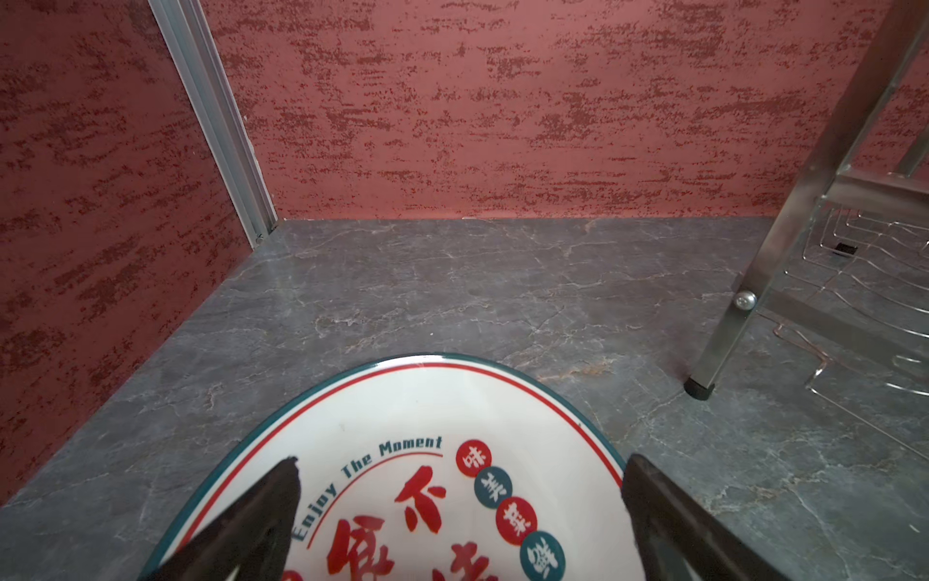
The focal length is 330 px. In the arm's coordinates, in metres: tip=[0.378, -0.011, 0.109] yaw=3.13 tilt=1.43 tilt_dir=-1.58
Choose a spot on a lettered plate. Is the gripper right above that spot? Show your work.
Lettered plate: at (462, 479)
Going straight down, the gripper lands at: (464, 567)
Offset right in the image ≈ -0.001 m
Offset up in the image ≈ 0.034 m
Image right, in the arm's axes = (cos(yaw), sin(yaw)) = (cos(3.13), sin(3.13)) = (-1.000, 0.012)
Image up, in the arm's axes = (-sin(yaw), cos(yaw)) = (-0.012, -1.000)
Move = offset right × image right + offset up × image up = -0.001 × (-1.000, 0.012) + 0.034 × (-0.012, -1.000) = (0.001, -0.034) m
New position = tip + move = (0.378, -0.011) + (0.001, -0.034) = (0.379, -0.045) m
Length of the move = √(0.001² + (-0.034)²) = 0.034 m
Lined up (within 0.02 m)? 0.034 ≥ 0.02, so no
